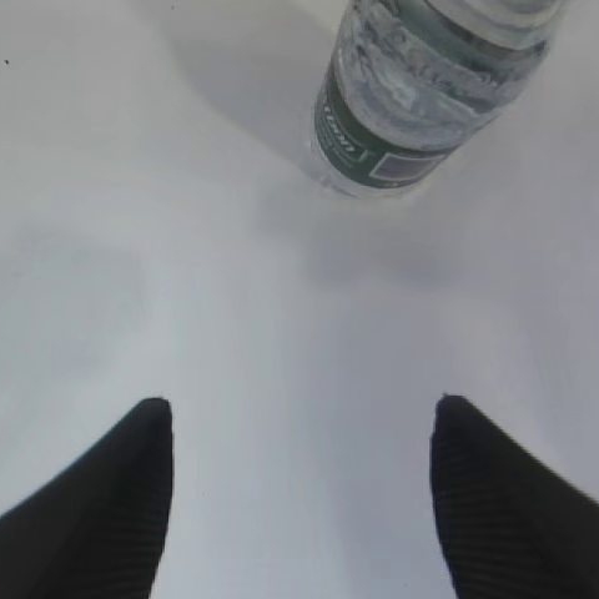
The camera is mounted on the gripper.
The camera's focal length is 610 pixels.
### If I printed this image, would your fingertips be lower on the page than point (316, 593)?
No.

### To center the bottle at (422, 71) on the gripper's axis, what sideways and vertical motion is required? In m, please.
Go 0.032m right and 0.066m up.

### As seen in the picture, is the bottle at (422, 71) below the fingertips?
No.

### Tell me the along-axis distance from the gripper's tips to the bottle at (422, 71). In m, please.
About 0.070m along the axis.

